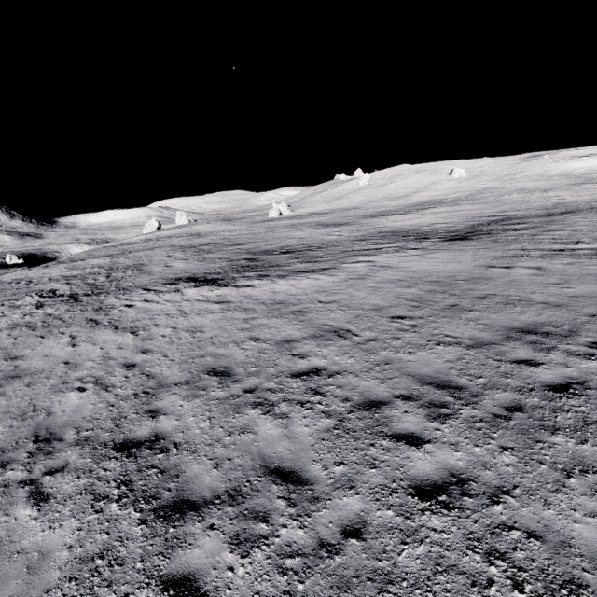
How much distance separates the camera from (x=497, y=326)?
927 centimetres

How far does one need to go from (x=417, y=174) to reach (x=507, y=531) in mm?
87167

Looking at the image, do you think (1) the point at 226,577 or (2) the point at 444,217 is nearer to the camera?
(1) the point at 226,577

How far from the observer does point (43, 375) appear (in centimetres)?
984

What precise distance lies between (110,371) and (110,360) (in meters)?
0.94

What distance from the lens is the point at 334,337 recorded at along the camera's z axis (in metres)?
9.97

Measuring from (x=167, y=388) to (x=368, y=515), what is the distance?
6071mm

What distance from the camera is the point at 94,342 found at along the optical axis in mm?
12055

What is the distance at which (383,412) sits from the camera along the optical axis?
6324mm

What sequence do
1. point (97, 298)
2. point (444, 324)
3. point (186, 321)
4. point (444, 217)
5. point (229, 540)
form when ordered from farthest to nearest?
point (444, 217) > point (97, 298) > point (186, 321) > point (444, 324) > point (229, 540)

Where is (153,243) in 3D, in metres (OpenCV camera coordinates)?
(-24.07, -9.05, 49.53)

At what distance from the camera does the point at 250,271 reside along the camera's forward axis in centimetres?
2142

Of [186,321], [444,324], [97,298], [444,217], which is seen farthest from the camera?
[444,217]

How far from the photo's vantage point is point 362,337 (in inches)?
383

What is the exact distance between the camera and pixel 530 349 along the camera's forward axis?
7.90 meters

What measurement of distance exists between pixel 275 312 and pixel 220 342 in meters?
3.08

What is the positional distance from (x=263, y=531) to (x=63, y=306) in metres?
19.7

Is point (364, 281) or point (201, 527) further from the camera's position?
point (364, 281)

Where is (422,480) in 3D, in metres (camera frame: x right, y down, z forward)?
(1.97, 2.91, 4.77)

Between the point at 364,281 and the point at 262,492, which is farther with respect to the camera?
the point at 364,281

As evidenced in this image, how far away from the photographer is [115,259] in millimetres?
36594

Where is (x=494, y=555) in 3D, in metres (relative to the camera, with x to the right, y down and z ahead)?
(2.45, 3.20, 3.72)

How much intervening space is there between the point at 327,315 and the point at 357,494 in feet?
24.7
